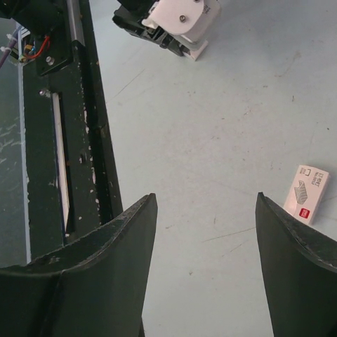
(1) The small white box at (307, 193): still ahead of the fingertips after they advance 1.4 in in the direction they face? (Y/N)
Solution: Y.
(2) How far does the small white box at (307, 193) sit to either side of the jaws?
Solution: 4 in to the right.
